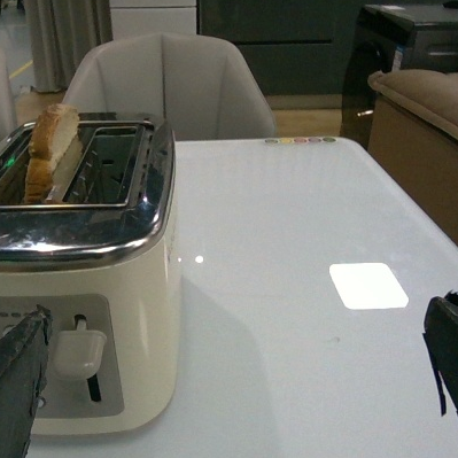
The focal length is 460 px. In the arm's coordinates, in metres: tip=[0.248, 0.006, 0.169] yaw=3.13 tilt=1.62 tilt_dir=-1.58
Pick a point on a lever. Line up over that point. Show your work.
Lever: at (79, 352)
Going straight down, the gripper lands: below the picture
Gap right in the picture ≈ -0.067 m
Gap up in the picture ≈ 0.106 m
Picture right, in the arm's axes = (cos(yaw), sin(yaw)) = (cos(3.13), sin(3.13)) = (-1.000, 0.012)
Picture up, in the arm's axes = (-sin(yaw), cos(yaw)) = (-0.012, -1.000)
Move = gap right × picture right + gap up × picture up = -0.067 × (-1.000, 0.012) + 0.106 × (-0.012, -1.000) = (0.066, -0.107) m
New position = tip + move = (0.248, 0.006) + (0.066, -0.107) = (0.314, -0.101) m
Distance to move = √(0.066² + (-0.107)²) = 0.126 m
Already lined up (within 0.02 m)? 0.126 ≥ 0.02, so no
